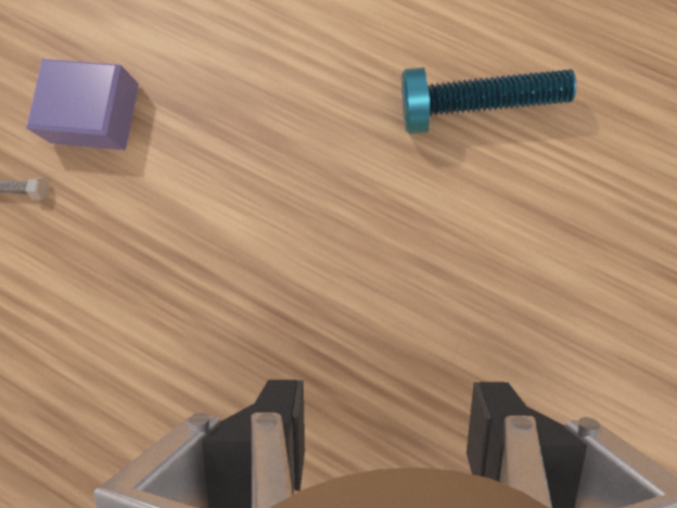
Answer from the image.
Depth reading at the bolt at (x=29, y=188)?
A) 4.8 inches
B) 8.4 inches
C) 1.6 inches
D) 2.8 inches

B) 8.4 inches

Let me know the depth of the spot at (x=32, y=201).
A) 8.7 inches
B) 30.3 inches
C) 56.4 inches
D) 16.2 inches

A) 8.7 inches

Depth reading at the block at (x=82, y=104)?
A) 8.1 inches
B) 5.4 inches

A) 8.1 inches

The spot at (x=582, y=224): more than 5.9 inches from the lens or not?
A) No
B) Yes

B) Yes

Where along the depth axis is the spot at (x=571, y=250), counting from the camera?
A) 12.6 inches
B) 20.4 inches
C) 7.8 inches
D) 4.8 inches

C) 7.8 inches

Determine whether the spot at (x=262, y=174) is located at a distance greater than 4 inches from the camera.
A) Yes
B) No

A) Yes

